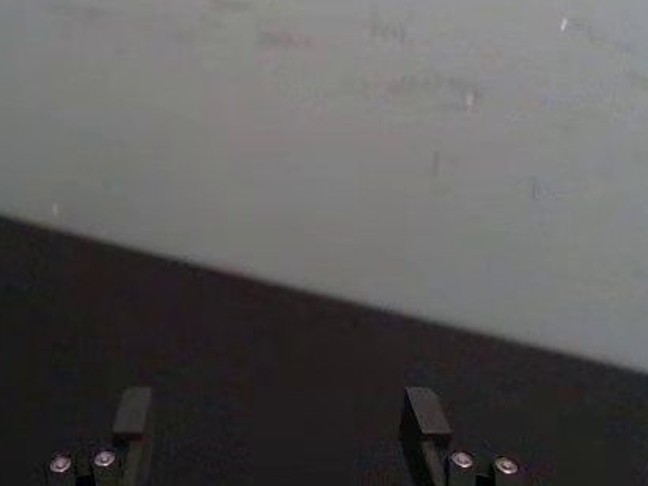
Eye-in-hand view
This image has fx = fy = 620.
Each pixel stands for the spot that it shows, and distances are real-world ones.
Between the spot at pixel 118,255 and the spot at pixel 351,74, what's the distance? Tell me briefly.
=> Close to 19.9 centimetres.
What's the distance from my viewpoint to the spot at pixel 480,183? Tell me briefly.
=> Around 39.8 centimetres.
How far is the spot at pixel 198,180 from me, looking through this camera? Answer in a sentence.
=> That's 41.4 centimetres.
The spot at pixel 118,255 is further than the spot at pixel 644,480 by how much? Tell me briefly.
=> About 6.5 centimetres further away.
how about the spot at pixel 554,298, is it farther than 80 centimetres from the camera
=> no
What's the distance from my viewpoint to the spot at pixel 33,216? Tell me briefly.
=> Close to 44.0 centimetres.
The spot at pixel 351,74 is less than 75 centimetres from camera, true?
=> yes
